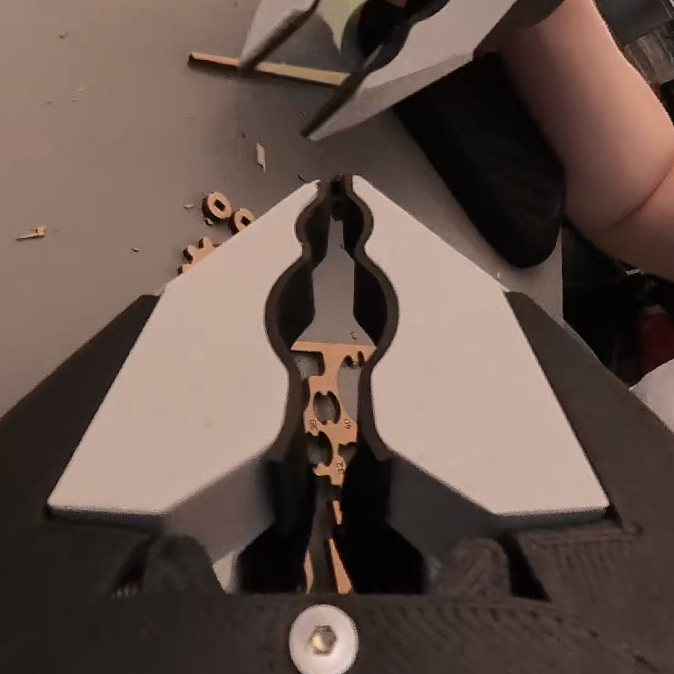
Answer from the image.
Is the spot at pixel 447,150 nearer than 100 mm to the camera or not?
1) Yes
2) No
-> 2
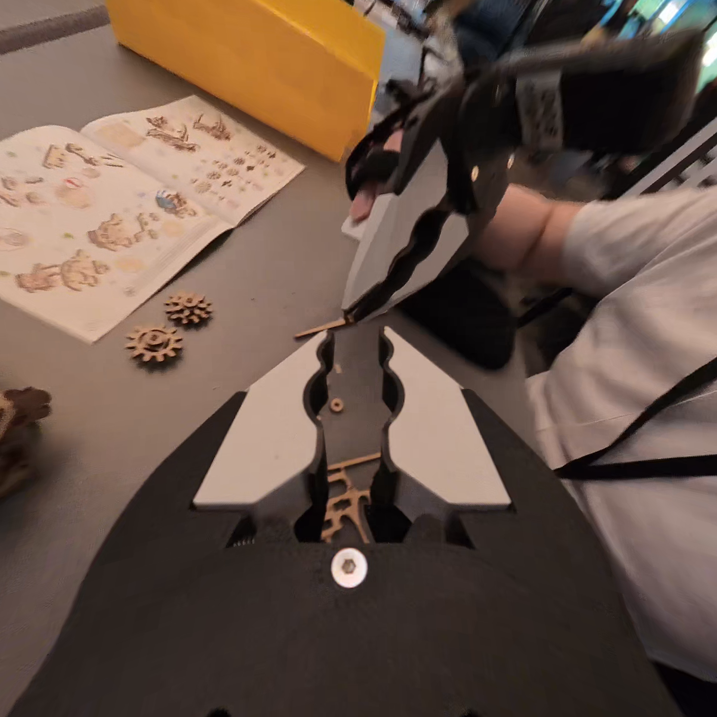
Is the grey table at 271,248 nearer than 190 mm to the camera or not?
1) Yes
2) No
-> 2
